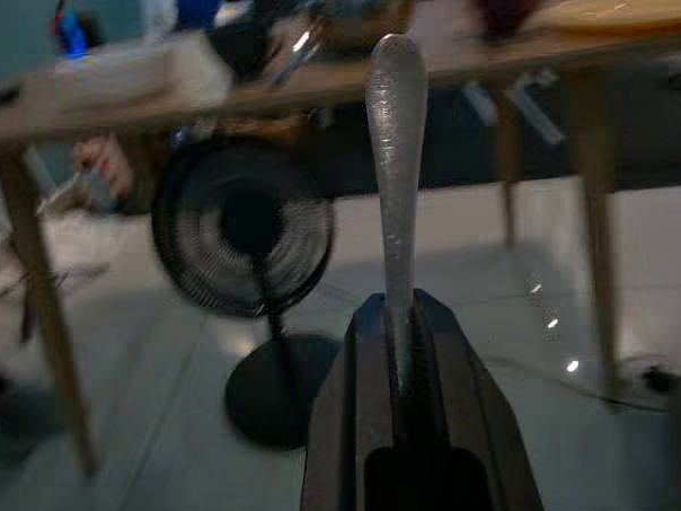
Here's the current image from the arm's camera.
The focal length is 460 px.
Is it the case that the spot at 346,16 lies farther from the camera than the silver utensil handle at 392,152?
Yes
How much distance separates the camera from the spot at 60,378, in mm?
884 mm
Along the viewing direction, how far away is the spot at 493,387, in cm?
8.4 cm
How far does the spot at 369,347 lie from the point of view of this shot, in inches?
3.3 in
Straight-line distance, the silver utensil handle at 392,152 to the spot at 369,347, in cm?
4.5 cm
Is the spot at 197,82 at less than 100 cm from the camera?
Yes
